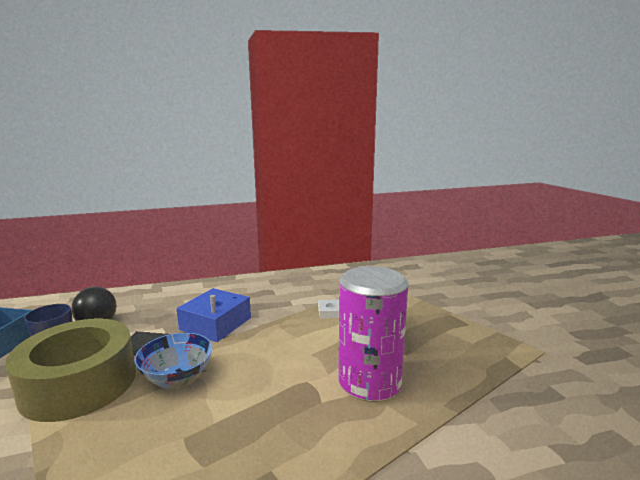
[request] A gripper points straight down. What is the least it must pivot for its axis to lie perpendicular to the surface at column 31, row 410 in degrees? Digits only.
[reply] 90
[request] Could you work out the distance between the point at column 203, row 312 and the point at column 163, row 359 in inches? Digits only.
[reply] 3.2
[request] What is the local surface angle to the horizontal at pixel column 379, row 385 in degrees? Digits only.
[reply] 90
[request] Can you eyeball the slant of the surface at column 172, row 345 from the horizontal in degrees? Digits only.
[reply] 62
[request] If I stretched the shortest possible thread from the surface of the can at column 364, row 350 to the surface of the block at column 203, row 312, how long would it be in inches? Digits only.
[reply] 6.5
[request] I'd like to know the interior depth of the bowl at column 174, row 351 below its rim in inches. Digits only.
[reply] 1.2
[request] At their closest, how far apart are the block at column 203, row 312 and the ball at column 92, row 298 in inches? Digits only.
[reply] 3.7
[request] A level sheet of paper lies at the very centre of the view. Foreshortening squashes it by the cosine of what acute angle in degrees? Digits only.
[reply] 73
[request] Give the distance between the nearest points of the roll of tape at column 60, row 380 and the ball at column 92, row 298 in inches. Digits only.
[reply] 2.1
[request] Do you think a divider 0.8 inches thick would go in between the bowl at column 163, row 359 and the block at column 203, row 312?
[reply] yep
